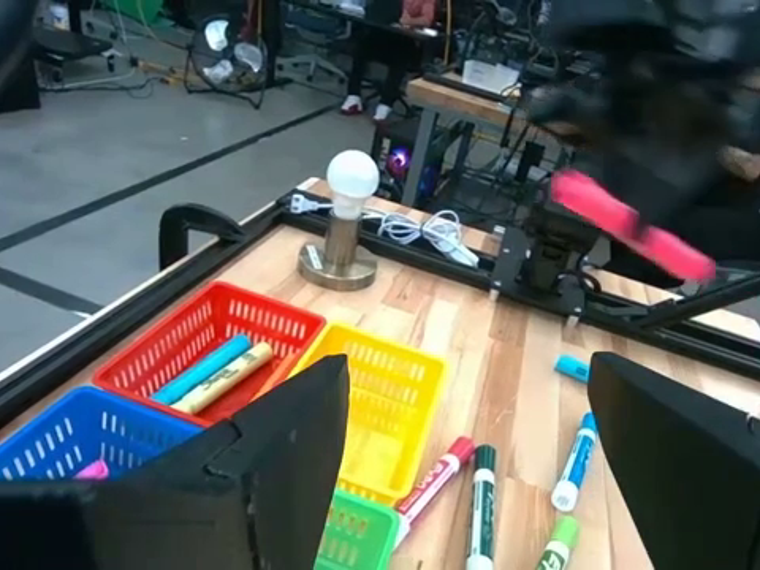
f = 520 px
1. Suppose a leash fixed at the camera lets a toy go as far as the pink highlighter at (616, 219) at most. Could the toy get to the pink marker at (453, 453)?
no
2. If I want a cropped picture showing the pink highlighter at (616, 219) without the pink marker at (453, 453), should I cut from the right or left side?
left
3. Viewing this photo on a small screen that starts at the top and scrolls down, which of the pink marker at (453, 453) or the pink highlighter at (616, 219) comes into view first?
the pink highlighter
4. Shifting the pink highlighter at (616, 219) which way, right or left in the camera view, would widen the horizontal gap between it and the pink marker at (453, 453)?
right
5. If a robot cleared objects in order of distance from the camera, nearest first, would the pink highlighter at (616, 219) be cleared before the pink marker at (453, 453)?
yes
